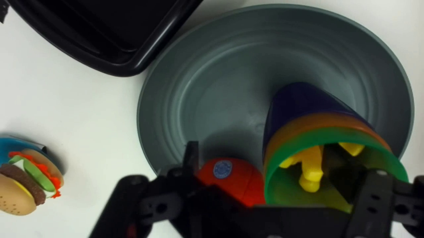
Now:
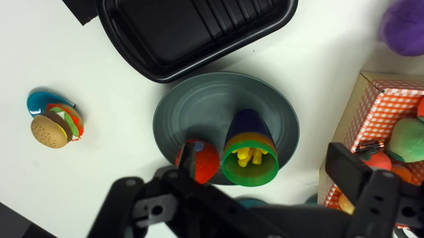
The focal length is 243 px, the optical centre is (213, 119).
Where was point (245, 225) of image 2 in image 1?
on the gripper
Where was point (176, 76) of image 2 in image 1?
[151, 53]
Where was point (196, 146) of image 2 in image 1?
[220, 169]
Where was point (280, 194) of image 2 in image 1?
hidden
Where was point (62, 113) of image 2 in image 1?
[21, 161]
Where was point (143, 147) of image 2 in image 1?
hidden
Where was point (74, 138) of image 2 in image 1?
[49, 194]
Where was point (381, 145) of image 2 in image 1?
out of view
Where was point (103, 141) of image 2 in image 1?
[99, 190]
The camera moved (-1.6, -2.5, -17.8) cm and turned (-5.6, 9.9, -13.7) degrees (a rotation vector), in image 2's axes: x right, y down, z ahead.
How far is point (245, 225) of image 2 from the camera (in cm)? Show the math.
Match in image 1: it moves with the camera, so can't triangulate
Depth ≈ 7.6 cm
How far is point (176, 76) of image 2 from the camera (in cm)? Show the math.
Match in image 1: (151, 53)
Lens distortion: small
Corrected for the turn = (151, 53) rotated by (5.6, -9.9, 13.7) degrees = (124, 3)
Shift in y = 3 - 76 = -73 px
Pixels from centre = 3 - 119 = -116 px
Depth = (focal length * move down - pixels from centre * move ahead) / shift = (243 * (-2.5) - (-116) * (-17.8)) / (-73) = (-607.5 - 2064.8) / (-73) = -2672.3 / (-73) = 36.6 cm
